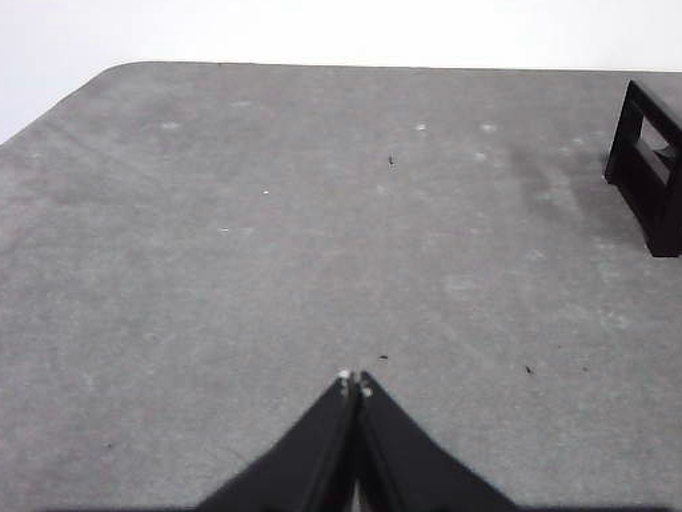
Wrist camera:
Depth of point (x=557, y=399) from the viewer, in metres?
0.286 metres
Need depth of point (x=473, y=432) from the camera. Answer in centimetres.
27.0 centimetres
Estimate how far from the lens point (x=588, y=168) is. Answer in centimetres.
50.2 centimetres
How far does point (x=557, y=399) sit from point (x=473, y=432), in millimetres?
48 millimetres
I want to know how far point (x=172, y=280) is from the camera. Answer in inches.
14.5 inches
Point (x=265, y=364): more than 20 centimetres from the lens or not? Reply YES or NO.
YES
